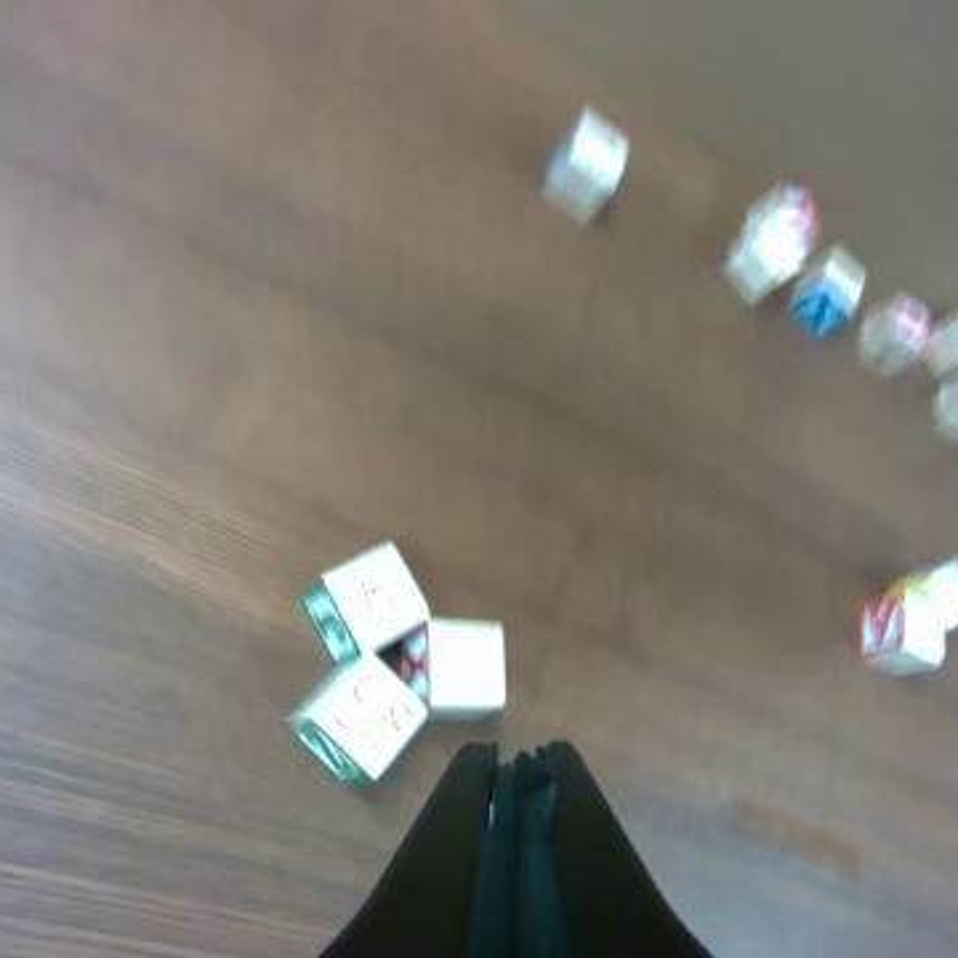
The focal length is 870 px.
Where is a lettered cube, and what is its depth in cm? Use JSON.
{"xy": [834, 278], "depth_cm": 51.7}
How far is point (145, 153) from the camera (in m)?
0.351
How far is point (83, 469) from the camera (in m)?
0.296
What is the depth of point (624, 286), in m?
0.466
